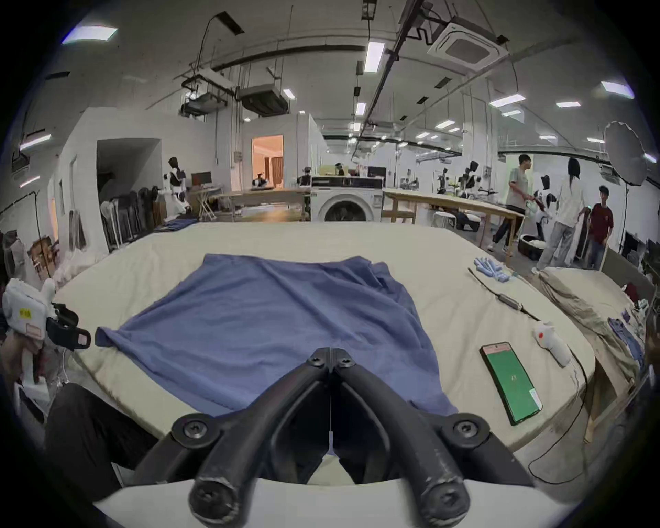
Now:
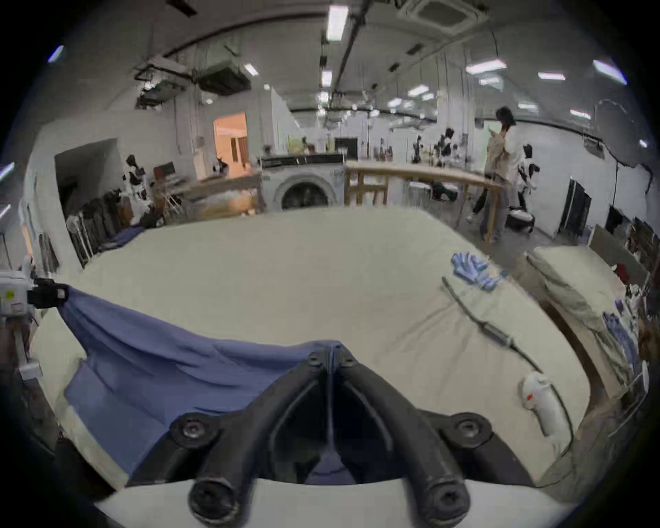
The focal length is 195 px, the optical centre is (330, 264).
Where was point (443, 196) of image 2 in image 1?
[466, 227]
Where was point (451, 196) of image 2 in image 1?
[473, 226]
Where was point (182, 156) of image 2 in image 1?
[219, 167]
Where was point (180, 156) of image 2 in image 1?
[218, 167]
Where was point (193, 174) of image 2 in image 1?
[228, 186]
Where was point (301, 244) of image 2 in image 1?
[358, 243]
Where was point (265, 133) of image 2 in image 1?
[300, 156]
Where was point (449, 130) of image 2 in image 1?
[473, 163]
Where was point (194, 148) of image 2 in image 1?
[231, 162]
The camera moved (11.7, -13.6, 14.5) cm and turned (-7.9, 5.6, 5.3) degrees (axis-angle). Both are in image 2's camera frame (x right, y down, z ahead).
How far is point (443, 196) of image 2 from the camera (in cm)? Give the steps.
Match in image 1: (466, 227)
Lens distortion: too large to triangulate
Depth by eye ~ 345.3 cm
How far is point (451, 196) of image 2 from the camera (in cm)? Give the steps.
Match in image 1: (473, 226)
Lens distortion: too large to triangulate
Depth by eye ~ 342.0 cm
